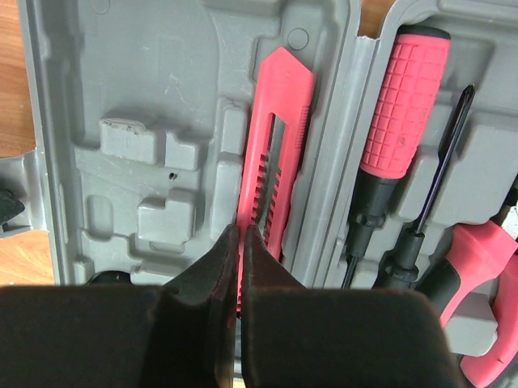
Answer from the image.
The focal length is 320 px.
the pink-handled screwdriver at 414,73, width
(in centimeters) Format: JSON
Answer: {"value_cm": 1.8}
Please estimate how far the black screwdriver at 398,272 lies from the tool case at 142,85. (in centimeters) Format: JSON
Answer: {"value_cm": 14.5}
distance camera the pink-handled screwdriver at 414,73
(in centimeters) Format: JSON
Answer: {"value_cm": 10.9}
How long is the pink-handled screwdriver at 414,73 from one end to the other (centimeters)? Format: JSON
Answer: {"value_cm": 9.8}
